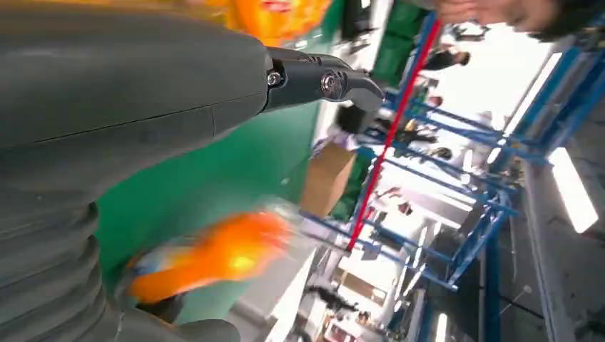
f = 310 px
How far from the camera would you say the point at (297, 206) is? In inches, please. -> Depth: 43.9 inches.
